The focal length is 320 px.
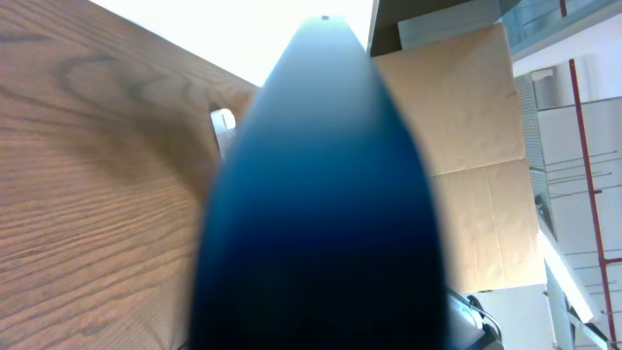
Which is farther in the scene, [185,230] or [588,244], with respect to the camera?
[588,244]

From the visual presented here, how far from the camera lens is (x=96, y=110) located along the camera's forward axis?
0.346m

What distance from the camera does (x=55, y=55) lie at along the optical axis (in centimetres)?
30.9

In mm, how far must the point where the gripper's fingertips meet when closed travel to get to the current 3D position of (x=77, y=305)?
290

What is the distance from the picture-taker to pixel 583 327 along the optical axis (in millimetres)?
2810

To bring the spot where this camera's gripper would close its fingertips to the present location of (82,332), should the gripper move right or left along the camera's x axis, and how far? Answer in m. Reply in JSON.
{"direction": "left", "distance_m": 0.205}

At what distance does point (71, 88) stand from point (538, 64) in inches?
131.28

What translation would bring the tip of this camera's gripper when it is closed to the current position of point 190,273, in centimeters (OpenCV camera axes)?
(-17.8, 10.8, 35.9)

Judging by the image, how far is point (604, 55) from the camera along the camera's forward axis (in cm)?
249.8

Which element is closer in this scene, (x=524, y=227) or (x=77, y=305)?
(x=77, y=305)

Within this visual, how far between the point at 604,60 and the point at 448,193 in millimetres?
2614

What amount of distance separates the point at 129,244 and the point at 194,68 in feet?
1.263

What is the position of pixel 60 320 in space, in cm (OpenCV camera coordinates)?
(-21.2, 12.2, 26.2)

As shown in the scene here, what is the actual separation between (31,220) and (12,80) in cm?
12.0

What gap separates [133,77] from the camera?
1.383ft

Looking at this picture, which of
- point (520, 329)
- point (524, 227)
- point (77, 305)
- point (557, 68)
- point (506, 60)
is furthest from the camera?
point (520, 329)

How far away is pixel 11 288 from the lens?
0.762ft

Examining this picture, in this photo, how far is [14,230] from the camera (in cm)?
24.2

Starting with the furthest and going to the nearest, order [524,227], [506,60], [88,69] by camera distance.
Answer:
[524,227], [506,60], [88,69]

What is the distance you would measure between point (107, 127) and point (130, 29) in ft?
0.561

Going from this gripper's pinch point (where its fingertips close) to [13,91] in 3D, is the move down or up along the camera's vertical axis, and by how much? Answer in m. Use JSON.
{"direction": "up", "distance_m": 0.104}

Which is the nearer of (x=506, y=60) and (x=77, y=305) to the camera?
(x=77, y=305)

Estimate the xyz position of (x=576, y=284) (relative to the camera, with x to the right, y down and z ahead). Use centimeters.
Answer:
(223.0, 92.3, 264.7)

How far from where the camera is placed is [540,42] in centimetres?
233.9

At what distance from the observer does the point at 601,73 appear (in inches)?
99.26

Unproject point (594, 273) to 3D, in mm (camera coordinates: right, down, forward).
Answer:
(2582, 904, 2875)

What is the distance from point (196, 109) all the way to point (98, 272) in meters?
0.352
